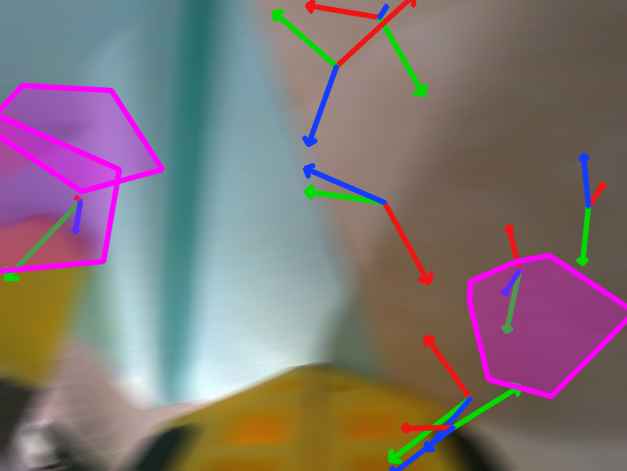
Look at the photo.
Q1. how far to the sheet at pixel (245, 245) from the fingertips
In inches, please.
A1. It's 1.5 inches.

